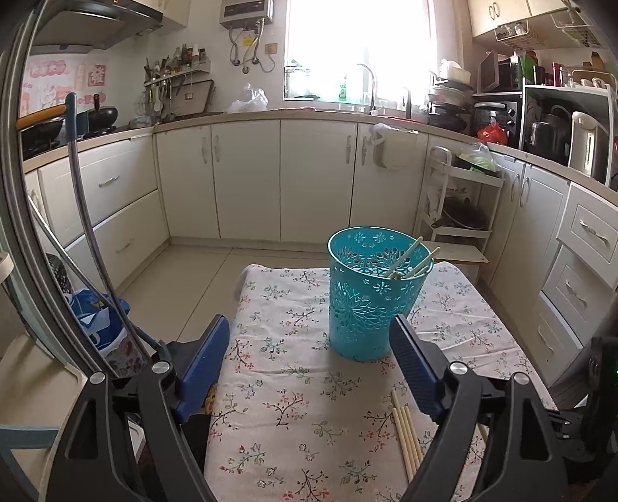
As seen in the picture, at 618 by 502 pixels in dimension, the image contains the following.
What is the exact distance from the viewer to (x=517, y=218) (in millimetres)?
816

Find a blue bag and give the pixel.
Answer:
(99,317)

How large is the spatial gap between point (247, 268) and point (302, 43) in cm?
168.2

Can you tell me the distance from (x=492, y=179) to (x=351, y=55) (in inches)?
49.94

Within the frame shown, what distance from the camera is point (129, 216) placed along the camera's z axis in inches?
39.79

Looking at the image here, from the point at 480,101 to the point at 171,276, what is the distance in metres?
2.279

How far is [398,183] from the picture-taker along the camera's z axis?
46.39 inches

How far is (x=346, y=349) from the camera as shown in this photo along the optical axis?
322mm

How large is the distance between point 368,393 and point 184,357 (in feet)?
0.898

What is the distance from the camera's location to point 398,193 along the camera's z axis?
1205mm

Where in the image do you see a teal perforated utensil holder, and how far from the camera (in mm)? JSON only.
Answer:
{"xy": [371, 301], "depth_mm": 257}

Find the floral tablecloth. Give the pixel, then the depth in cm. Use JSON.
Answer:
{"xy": [294, 412], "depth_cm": 24.8}

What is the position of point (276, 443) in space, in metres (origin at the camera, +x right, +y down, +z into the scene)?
(-0.036, 0.215, 0.210)

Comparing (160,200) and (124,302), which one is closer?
(124,302)

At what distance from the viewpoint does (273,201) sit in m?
1.288

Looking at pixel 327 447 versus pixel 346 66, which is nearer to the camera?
pixel 327 447

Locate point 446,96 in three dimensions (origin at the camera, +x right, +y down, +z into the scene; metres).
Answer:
(0.839, -0.950, 1.104)

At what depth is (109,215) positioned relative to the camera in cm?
86.4

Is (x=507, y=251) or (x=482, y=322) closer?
(x=482, y=322)

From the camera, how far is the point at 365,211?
1274 mm
